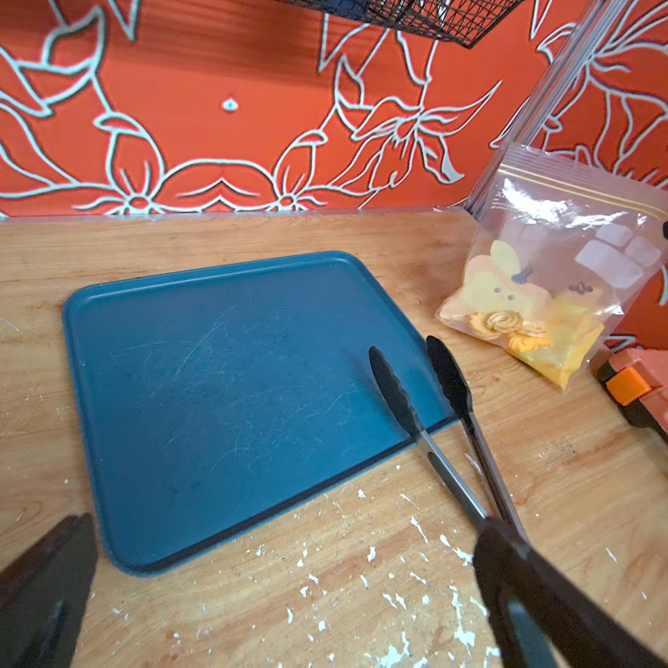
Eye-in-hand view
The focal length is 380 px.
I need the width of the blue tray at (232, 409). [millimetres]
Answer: roughly 370mm
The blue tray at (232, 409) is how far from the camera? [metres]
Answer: 0.350m.
